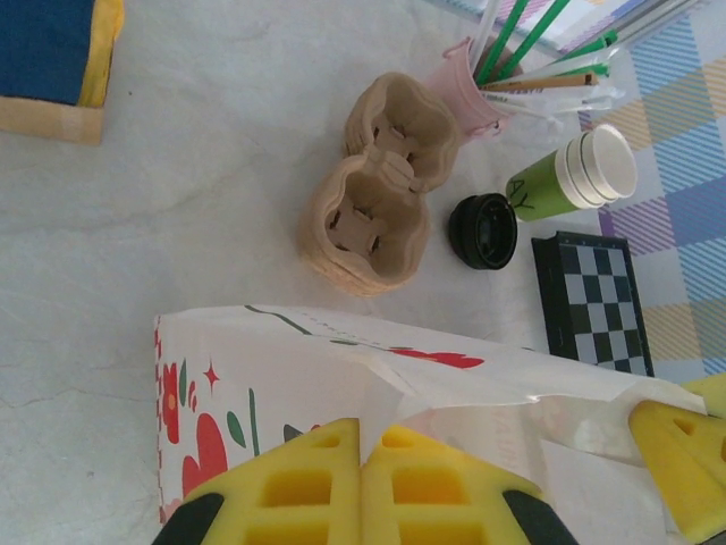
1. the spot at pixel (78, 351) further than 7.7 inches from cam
yes
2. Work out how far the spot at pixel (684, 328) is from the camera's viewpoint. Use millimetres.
approx. 693 millimetres
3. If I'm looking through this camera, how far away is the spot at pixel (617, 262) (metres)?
approx. 0.662 metres
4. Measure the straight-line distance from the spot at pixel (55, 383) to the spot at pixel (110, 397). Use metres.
approx. 0.037 metres
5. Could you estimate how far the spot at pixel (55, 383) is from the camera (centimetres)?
approx. 30.7 centimetres
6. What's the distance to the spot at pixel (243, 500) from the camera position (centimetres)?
approx. 6.1 centimetres
